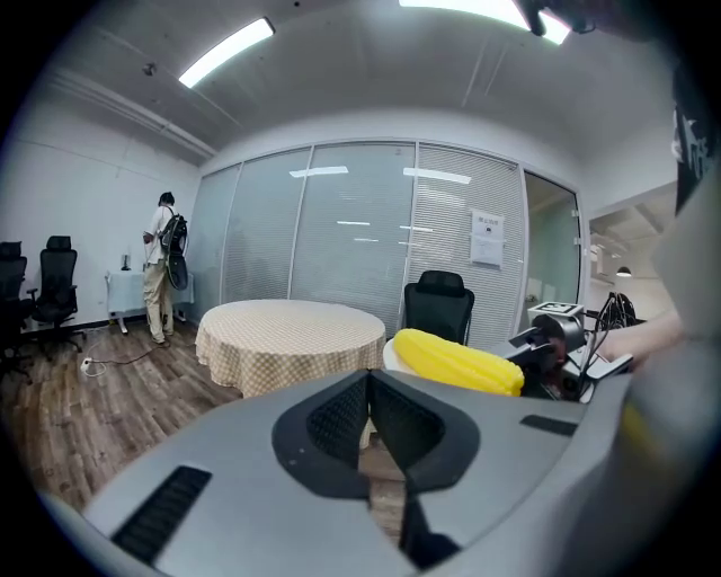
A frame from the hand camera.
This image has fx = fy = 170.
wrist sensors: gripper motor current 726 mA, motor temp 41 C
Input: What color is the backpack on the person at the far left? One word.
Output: Black
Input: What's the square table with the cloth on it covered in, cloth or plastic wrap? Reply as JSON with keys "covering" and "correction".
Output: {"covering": "cloth", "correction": "the table is round, not square"}
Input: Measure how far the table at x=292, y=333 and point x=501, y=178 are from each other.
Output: 2.03 m
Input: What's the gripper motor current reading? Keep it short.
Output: 726 mA
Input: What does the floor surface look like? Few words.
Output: Brown wood-grain planks
